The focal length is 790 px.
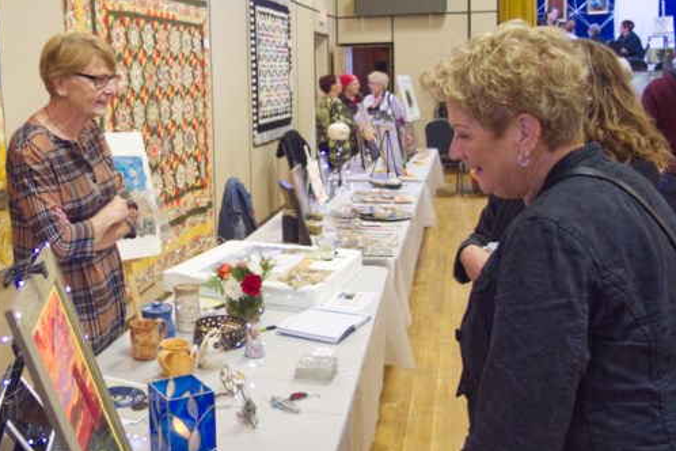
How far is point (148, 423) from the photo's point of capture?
170cm

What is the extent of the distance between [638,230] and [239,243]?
2.31 m

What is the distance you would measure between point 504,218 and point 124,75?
2434 millimetres

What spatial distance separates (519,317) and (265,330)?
1350mm

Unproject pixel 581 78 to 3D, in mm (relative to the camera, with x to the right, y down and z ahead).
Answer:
(384, -236, 1332)

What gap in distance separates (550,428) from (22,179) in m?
1.63

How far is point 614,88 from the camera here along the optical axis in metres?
1.63

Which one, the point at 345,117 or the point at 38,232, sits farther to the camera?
the point at 345,117

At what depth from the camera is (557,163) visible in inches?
52.5

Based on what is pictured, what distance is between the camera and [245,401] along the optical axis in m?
1.82

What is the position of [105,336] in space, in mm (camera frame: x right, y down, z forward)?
(-699, 334, 2303)

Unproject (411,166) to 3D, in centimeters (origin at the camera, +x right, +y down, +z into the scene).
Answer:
(65, -53, 730)

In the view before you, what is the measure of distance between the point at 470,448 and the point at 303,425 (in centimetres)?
56

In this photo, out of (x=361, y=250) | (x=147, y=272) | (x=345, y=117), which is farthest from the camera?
(x=345, y=117)

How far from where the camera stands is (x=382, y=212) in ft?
15.0

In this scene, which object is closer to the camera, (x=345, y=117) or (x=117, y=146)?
(x=117, y=146)

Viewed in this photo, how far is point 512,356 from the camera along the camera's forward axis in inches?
46.9

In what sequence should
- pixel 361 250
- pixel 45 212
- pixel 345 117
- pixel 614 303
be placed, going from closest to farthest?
pixel 614 303 → pixel 45 212 → pixel 361 250 → pixel 345 117

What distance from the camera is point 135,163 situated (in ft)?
9.40

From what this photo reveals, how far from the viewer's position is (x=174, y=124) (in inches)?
193

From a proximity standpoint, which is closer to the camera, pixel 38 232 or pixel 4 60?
pixel 38 232

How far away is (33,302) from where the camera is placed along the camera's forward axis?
1023mm

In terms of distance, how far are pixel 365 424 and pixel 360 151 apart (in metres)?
4.50
